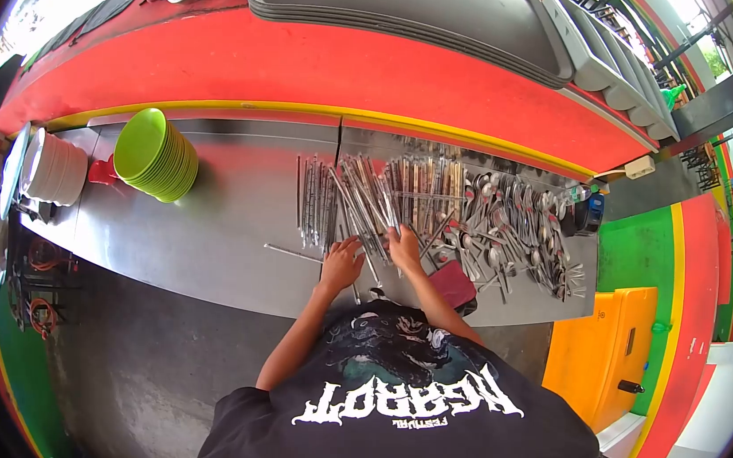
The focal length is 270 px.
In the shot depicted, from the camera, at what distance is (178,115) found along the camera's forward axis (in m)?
0.62

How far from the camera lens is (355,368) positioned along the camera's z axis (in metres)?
0.30

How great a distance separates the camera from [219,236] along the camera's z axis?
63.9 cm

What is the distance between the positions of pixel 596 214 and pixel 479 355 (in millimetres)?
826

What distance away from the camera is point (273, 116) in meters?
0.65

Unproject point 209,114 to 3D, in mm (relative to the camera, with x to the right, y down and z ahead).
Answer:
(-449, -316, 625)

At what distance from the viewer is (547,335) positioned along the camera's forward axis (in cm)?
156.9

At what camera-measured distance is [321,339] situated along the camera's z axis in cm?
45.5

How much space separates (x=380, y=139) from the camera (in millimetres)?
744

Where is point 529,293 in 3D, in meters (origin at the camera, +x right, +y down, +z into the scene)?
(0.507, 0.206, 0.723)

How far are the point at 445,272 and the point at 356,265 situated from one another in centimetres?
24.5

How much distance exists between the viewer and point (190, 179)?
581 mm

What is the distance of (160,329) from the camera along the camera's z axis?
1258 mm

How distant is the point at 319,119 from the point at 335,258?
1.177 ft

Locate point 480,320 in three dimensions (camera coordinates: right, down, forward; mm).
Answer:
(319, 264, 692)

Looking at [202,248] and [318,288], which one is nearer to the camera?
[318,288]

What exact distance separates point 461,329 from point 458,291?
211 mm

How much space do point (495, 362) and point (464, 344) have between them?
5.2cm

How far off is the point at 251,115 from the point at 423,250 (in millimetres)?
587
